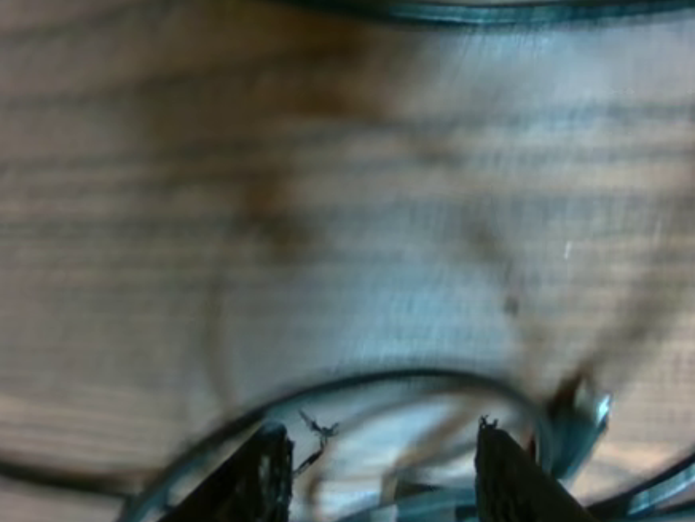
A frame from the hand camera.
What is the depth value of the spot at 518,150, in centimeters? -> approx. 10.0cm
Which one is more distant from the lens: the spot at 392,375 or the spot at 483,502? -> the spot at 392,375
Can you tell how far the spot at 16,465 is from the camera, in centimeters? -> approx. 15.5cm
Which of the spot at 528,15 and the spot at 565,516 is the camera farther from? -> the spot at 528,15
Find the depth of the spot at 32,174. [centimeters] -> approx. 11.1cm
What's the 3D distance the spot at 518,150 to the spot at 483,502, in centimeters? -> approx. 6.5cm
